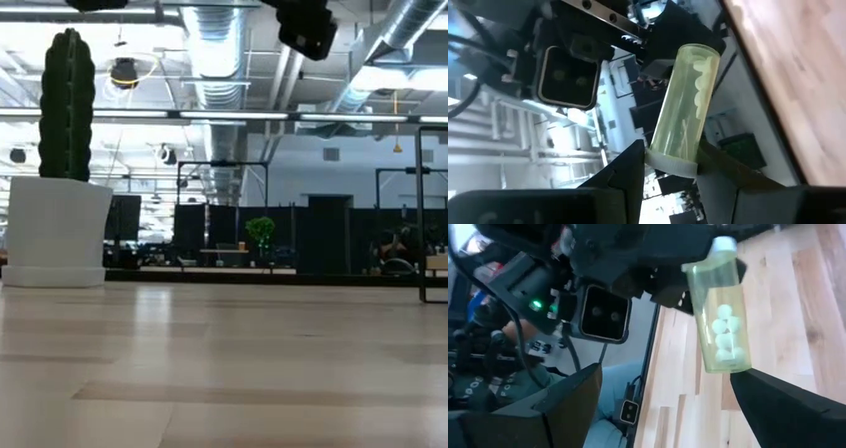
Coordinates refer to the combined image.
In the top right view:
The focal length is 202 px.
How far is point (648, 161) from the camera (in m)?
0.092
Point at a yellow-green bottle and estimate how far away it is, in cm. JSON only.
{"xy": [687, 103], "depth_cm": 9.7}
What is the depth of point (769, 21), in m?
0.427
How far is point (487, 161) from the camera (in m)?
2.169
